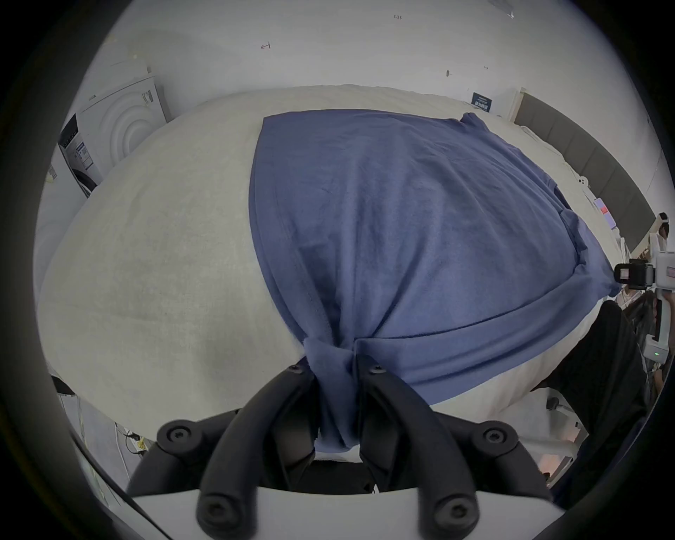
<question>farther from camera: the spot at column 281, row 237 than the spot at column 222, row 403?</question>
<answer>Yes.</answer>
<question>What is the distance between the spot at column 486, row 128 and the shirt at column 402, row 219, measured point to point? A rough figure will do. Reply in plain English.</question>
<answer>Between the spot at column 486, row 128 and the shirt at column 402, row 219, the distance is 0.43 metres.</answer>
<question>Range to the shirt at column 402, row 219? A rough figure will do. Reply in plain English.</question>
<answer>From the lens, the shirt at column 402, row 219 is about 0.19 metres away.</answer>
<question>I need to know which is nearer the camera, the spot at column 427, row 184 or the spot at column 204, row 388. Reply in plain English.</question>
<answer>Depth-wise, of the spot at column 427, row 184 and the spot at column 204, row 388, the nearer is the spot at column 204, row 388.</answer>
